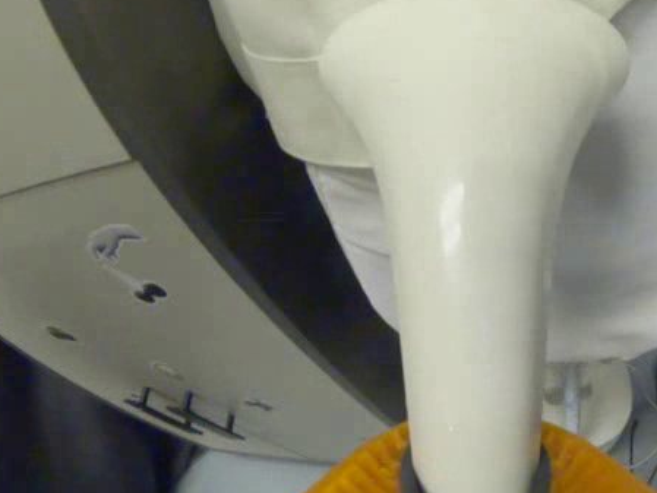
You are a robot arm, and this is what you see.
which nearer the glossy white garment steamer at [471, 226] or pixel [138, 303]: the glossy white garment steamer at [471, 226]
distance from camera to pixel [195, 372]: 519 mm
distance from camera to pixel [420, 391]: 105 mm
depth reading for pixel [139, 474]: 958 mm
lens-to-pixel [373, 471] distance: 111 mm
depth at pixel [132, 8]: 188 mm
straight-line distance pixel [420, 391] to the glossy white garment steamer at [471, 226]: 45 mm
